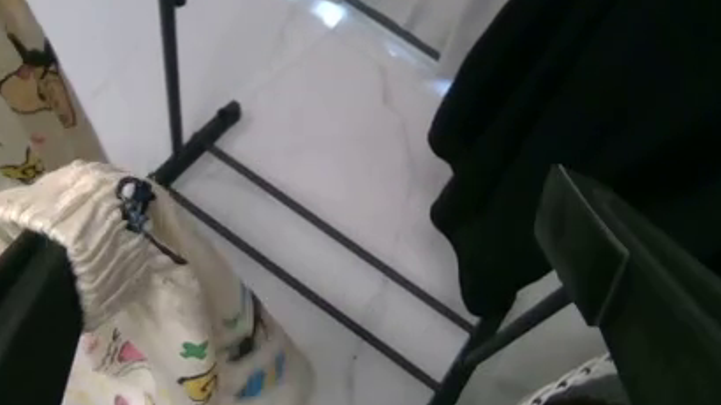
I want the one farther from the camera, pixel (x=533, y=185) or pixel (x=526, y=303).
pixel (x=526, y=303)

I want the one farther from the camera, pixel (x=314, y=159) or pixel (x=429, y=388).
pixel (x=314, y=159)

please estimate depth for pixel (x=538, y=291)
4.1 feet

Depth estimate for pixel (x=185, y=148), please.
3.9 feet

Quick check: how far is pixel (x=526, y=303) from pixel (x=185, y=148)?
2.6 feet

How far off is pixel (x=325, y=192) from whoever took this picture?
4.2 feet

